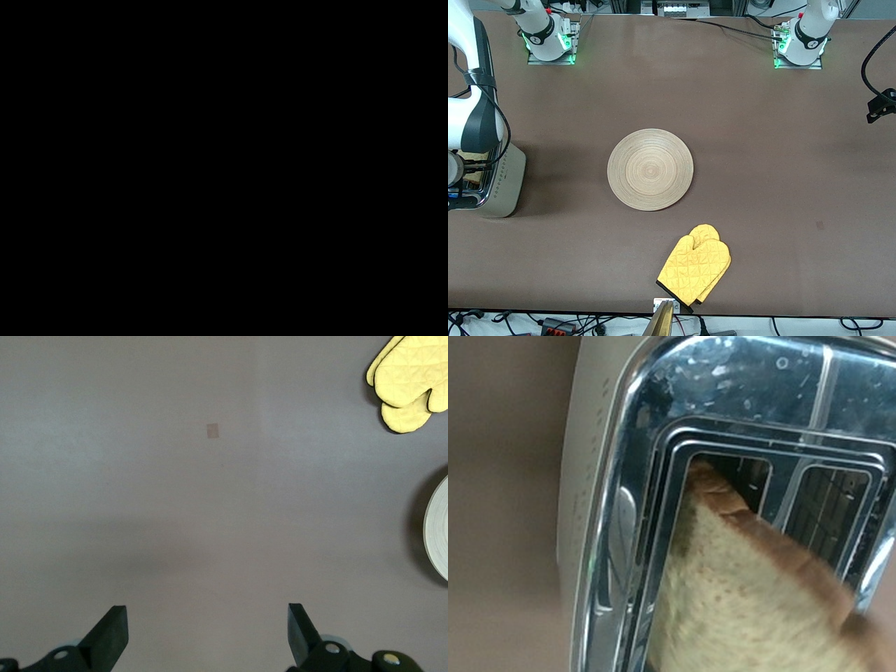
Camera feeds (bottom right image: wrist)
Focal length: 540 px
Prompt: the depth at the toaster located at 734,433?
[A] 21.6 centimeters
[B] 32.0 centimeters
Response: A

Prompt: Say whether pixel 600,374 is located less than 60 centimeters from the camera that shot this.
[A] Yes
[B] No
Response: A

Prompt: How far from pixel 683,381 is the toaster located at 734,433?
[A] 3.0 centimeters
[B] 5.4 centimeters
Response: A

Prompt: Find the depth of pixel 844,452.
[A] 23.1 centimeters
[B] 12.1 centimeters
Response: A

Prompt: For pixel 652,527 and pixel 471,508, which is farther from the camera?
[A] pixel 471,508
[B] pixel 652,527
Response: A

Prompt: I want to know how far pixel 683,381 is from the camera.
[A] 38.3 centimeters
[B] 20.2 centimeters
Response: B

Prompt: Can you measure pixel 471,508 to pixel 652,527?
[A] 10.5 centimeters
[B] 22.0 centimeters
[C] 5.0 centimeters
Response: B

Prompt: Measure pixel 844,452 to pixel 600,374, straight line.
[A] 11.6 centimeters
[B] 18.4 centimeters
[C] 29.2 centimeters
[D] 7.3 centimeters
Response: A

